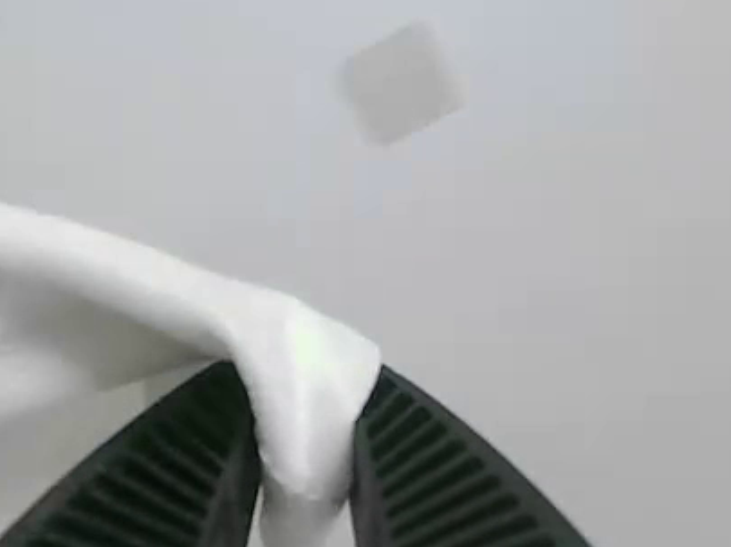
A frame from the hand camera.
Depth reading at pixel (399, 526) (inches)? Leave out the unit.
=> 3.7
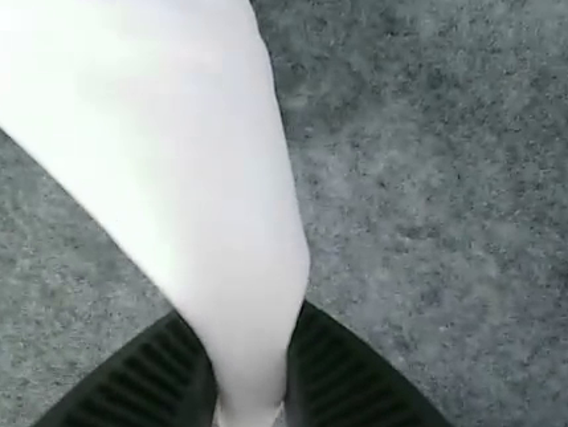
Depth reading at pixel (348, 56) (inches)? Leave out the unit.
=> 7.5
